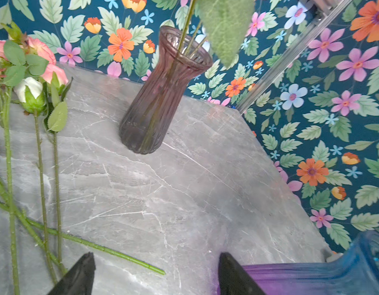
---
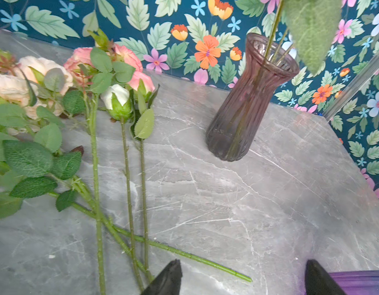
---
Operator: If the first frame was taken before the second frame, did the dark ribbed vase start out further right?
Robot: no
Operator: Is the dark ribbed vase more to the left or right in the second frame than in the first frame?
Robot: right
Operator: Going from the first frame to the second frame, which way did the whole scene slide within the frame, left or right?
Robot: right
